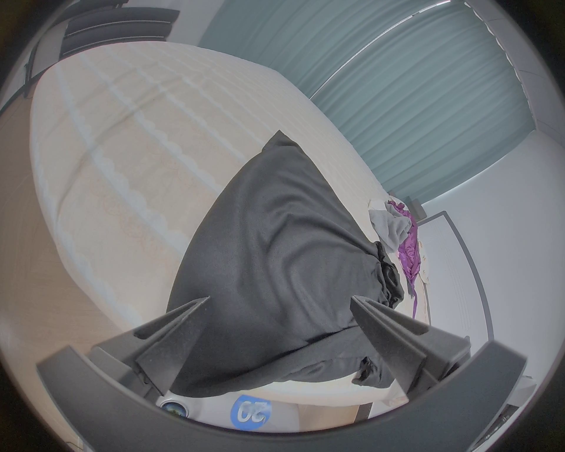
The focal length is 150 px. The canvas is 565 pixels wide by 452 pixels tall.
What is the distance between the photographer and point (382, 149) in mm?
1260

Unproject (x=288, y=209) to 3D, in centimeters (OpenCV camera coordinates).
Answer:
(1.0, -2.4, 22.2)

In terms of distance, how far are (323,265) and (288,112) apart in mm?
509

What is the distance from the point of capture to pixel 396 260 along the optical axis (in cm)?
55.2

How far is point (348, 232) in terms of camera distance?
0.977 feet

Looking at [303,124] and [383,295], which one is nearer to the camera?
[383,295]

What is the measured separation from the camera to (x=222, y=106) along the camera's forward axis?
0.241 m

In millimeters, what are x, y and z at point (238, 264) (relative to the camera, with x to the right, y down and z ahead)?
(-40, 35, 134)

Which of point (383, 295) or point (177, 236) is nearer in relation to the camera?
point (177, 236)

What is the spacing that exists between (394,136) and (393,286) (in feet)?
5.031

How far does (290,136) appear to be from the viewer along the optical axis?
0.362m

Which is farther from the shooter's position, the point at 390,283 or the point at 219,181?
the point at 390,283

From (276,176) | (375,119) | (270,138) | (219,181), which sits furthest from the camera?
(375,119)

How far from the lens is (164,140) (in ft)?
0.468

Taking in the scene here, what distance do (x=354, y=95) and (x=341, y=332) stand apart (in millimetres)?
1712

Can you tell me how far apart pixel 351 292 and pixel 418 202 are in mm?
1930

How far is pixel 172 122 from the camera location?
0.514 feet

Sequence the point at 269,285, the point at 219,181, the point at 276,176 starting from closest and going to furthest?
the point at 269,285, the point at 219,181, the point at 276,176

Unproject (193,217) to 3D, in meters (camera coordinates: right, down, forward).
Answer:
(-0.088, -0.008, 0.138)

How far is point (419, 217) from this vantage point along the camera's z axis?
4.196ft

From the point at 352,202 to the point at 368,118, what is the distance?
132.8cm

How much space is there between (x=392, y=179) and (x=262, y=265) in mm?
1862

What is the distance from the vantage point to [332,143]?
618 millimetres
